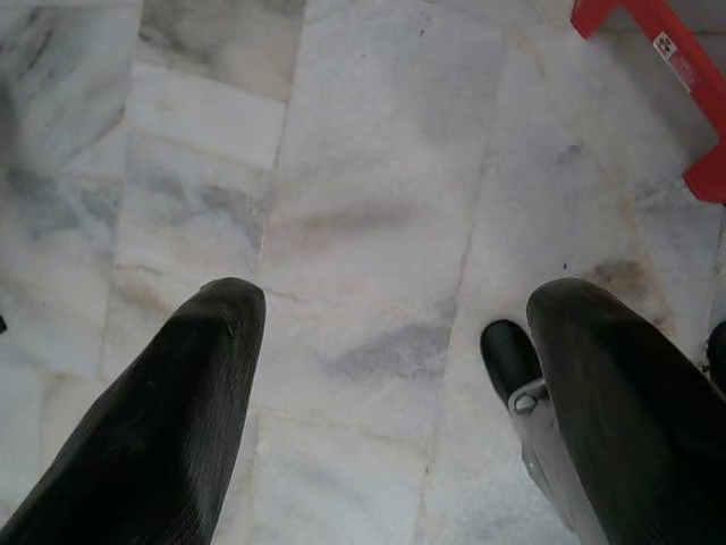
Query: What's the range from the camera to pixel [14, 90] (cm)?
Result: 88.6 cm
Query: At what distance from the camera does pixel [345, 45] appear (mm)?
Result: 721 mm
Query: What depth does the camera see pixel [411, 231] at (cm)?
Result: 68.8 cm
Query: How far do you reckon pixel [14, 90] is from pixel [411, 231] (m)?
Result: 0.828 m
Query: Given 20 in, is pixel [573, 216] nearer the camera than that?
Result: no
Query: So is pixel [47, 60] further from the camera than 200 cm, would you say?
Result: no
